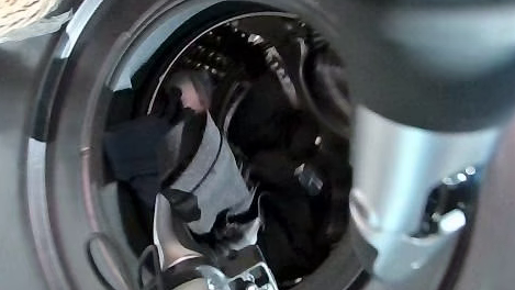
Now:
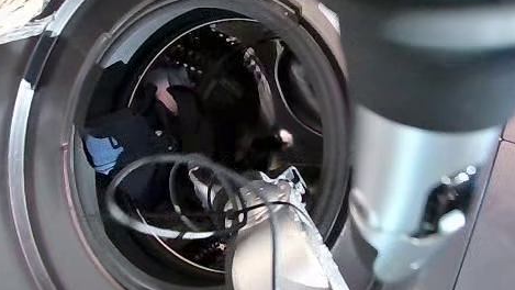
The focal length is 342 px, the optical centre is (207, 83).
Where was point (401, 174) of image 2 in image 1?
on the gripper
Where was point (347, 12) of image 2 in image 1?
on the gripper
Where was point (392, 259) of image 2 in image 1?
on the gripper
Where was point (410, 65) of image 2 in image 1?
on the gripper
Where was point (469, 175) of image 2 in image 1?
on the gripper
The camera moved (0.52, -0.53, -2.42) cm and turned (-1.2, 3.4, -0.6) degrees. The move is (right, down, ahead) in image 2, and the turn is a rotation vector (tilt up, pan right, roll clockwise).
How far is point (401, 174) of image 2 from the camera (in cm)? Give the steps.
Match in image 1: it moves with the camera, so can't triangulate
Depth by eye ≈ 8.3 cm
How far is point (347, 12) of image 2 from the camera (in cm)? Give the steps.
Match in image 1: it moves with the camera, so can't triangulate
Depth by eye ≈ 6.8 cm
